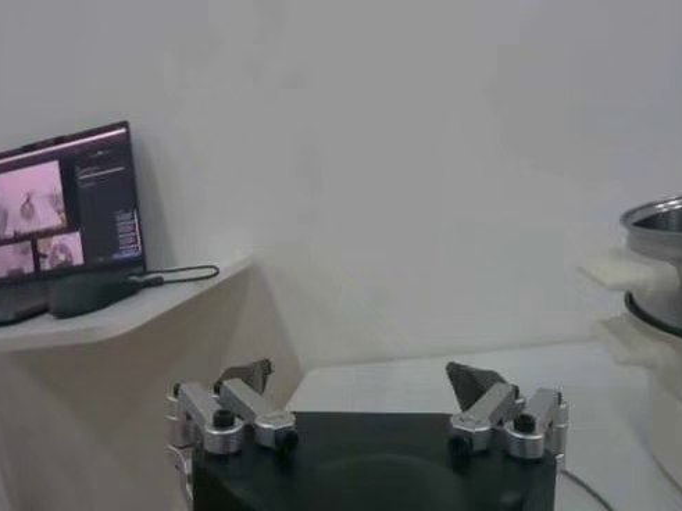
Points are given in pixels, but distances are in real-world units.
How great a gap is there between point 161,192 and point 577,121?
0.658m

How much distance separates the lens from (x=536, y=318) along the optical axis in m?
0.672

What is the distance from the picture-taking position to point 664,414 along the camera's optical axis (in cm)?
36.2

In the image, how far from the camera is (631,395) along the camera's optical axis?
50.2 cm

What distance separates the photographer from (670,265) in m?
0.311

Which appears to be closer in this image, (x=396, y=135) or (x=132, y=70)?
(x=396, y=135)

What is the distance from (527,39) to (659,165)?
9.66 inches

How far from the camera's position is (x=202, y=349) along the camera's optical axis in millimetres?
821

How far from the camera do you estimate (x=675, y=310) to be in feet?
1.034

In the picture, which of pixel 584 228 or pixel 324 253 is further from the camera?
pixel 324 253

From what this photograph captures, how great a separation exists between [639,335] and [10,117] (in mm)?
1031

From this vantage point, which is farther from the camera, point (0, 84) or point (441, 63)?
point (0, 84)

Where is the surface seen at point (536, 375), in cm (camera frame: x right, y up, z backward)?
(25.4, -15.6, -58.8)

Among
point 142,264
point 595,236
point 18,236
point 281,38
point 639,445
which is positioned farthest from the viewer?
point 18,236

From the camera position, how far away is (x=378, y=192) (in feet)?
2.292

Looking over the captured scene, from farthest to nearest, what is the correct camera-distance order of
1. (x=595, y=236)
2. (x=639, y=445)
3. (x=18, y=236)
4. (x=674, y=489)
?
1. (x=18, y=236)
2. (x=595, y=236)
3. (x=639, y=445)
4. (x=674, y=489)

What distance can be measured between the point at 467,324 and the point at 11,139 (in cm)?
88.5

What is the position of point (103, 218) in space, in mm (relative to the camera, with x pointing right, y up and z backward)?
(-403, 62, -773)

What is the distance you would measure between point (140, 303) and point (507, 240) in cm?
50.0

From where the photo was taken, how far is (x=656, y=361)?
1.082ft

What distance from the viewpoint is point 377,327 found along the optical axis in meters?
0.734

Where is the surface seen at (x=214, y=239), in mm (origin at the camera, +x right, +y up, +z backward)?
(-215, 27, -777)

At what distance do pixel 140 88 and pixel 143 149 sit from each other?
101mm
